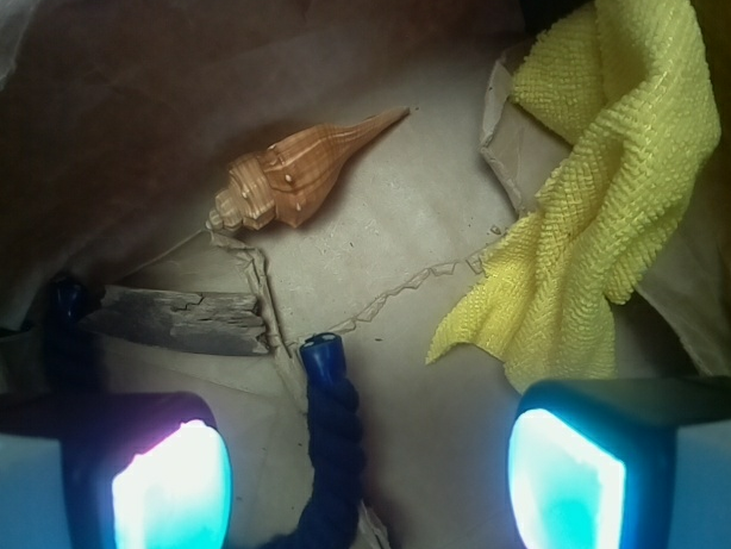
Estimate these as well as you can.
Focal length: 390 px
**Question:** Estimate the distance from the camera to the spot at (544, 8). Use inches.
**Answer:** 4.7 in

**Question:** Looking at this photo, what's the depth of the spot at (461, 463)? Use inches.
**Answer:** 5.7 in

**Question:** Which is further off, the spot at (666, 138) or the spot at (388, 250)?
**Answer:** the spot at (388, 250)

**Question:** Along the viewing direction, how far away is the spot at (204, 386)? Use inches.
**Answer:** 5.7 in

**Question:** How much distance separates the camera from the spot at (448, 69)? Use inches.
**Answer:** 5.4 in

**Question:** Need depth of the spot at (504, 51) from the camera. Use inches.
**Answer:** 5.0 in

